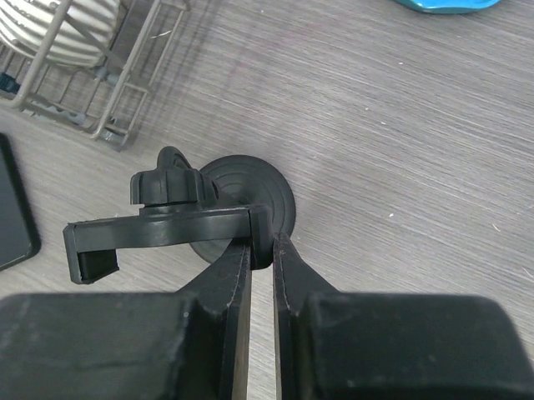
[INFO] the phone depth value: 34.1 cm.
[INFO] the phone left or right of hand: Left.
